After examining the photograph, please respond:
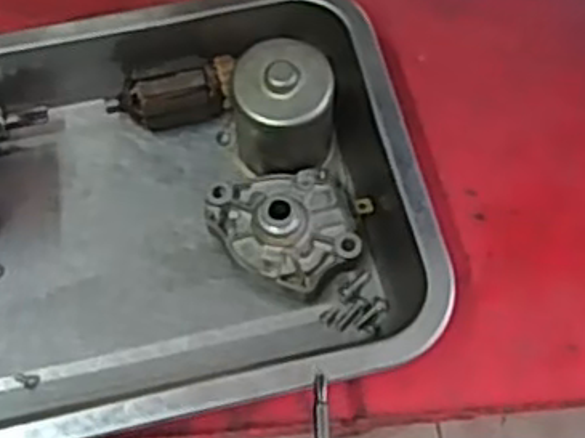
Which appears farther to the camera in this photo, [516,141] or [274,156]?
[516,141]

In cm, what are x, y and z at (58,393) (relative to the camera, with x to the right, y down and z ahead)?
(-11.0, 8.2, 47.0)

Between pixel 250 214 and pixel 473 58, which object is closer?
pixel 250 214

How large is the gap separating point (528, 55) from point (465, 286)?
0.15 meters

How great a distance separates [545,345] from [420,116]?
138mm

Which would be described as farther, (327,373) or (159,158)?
(159,158)

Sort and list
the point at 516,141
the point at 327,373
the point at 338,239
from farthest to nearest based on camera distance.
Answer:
the point at 516,141
the point at 338,239
the point at 327,373

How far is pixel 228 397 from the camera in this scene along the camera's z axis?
425mm

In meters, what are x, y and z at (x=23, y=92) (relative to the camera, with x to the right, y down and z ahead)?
(-0.147, -0.069, 0.527)

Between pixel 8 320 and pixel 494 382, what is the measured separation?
23.7 cm

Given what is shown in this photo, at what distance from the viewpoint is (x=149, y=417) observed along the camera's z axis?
421 millimetres

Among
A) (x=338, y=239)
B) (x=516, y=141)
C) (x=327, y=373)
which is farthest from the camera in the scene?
(x=516, y=141)

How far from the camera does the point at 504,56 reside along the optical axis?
1.816 feet

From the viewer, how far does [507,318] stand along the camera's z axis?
49.2 cm

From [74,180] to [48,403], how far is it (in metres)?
0.12

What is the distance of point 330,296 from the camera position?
1.605ft

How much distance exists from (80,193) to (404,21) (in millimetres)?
209

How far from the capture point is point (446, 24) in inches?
22.07

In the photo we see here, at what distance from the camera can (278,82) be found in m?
0.45

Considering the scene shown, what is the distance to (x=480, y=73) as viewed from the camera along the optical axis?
1.804 ft

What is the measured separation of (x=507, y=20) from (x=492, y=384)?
0.706ft

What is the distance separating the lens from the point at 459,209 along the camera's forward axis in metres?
0.52

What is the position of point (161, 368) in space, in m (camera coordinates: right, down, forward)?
(-0.063, 0.071, 0.477)
